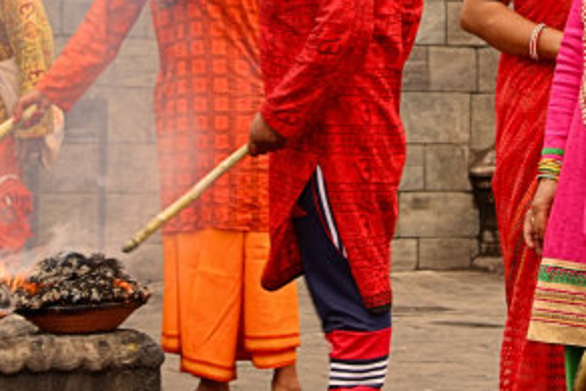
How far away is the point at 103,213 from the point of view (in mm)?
10621

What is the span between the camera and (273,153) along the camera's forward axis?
6.24 m

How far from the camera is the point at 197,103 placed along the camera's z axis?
22.9 ft

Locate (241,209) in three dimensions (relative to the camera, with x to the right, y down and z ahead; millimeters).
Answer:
(-184, 50, 6866)

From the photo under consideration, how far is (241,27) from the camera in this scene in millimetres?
7014

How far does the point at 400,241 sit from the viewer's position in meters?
11.5

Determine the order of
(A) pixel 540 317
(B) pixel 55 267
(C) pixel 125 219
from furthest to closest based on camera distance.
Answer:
1. (C) pixel 125 219
2. (B) pixel 55 267
3. (A) pixel 540 317

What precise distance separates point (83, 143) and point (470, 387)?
356 centimetres

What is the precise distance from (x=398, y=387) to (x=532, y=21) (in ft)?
8.76

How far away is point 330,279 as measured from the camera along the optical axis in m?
6.14

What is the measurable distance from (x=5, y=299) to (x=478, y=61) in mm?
6544

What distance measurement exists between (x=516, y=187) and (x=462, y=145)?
21.3 ft

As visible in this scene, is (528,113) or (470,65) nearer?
(528,113)

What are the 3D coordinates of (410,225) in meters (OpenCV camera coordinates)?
(0.71, 0.18, 11.55)

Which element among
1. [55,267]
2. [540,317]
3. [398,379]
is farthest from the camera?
[398,379]

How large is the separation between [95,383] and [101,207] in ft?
16.2

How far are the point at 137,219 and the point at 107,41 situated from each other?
3689 mm

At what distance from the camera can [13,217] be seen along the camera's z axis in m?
6.90

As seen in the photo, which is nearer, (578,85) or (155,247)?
(578,85)

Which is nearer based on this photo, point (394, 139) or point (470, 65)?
point (394, 139)

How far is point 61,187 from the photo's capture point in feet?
34.5

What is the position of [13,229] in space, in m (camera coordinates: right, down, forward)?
(-1.01, 0.12, 6.90)

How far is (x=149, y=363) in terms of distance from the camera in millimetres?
5779
